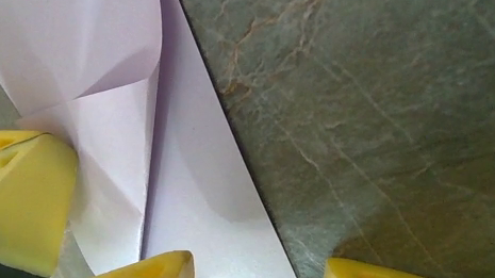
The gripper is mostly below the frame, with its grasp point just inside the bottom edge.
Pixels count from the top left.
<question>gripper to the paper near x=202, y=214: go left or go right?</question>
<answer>Left.</answer>
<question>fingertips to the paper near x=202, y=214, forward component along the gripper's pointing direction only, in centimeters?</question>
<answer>1.7 cm.</answer>
